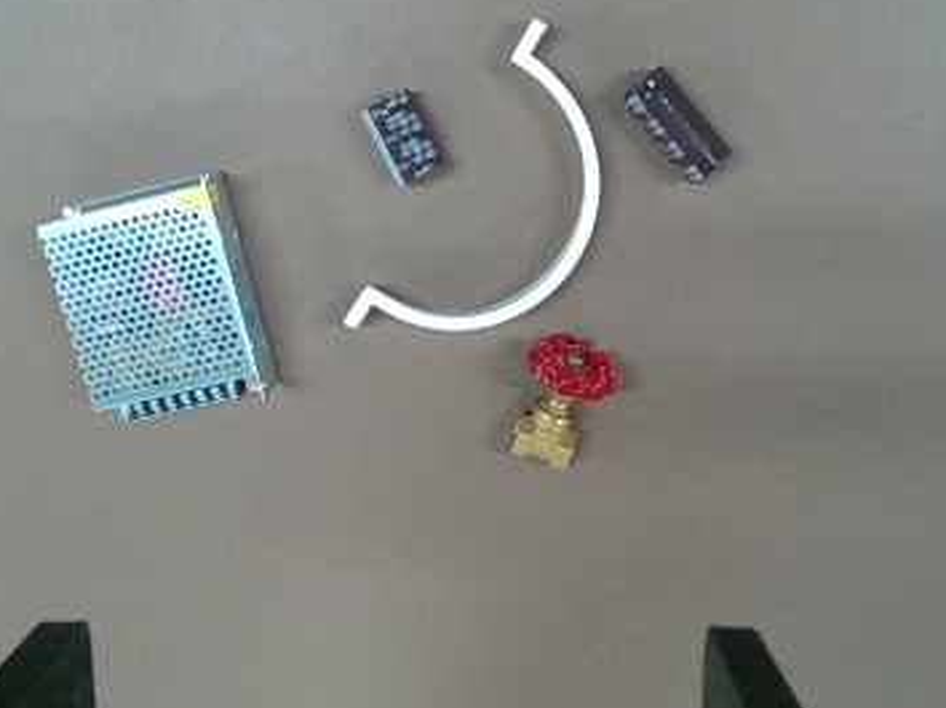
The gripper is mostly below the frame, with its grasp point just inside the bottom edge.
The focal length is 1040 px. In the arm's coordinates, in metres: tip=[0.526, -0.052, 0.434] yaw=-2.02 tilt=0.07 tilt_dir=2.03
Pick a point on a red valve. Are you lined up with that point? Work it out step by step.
Red valve: pixel (565, 362)
Going straight down, the gripper lands at: (478, 290)
Offset right in the picture ≈ 0.048 m
Offset up in the picture ≈ -0.037 m
Picture right, in the arm's axes = (cos(yaw), sin(yaw)) = (cos(-2.02), sin(-2.02)) = (-0.434, -0.901)
Picture up, in the arm's axes = (-sin(yaw), cos(yaw)) = (0.901, -0.434)
Move = offset right × picture right + offset up × picture up = 0.048 × (-0.434, -0.901) + (-0.037) × (0.901, -0.434) = (-0.054, -0.027) m
Goal = tip + move = (0.526, -0.052) + (-0.054, -0.027) = (0.472, -0.079) m
Distance to move = √((-0.054)² + (-0.027)²) = 0.060 m
Lined up (within 0.02 m)? 0.060 ≥ 0.02, so no
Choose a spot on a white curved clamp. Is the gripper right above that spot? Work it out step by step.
White curved clamp: pixel (498, 313)
Going straight down, the gripper lands at: (478, 290)
Offset right in the picture ≈ 0.011 m
Offset up in the picture ≈ -0.010 m
Picture right, in the arm's axes = (cos(yaw), sin(yaw)) = (cos(-2.02), sin(-2.02)) = (-0.434, -0.901)
Picture up, in the arm's axes = (-sin(yaw), cos(yaw)) = (0.901, -0.434)
Move = offset right × picture right + offset up × picture up = 0.011 × (-0.434, -0.901) + (-0.010) × (0.901, -0.434) = (-0.014, -0.006) m
Goal = tip + move = (0.526, -0.052) + (-0.014, -0.006) = (0.512, -0.058) m
Distance to move = √((-0.014)² + (-0.006)²) = 0.015 m
Lined up (within 0.02 m)? 0.015 < 0.02, so yes
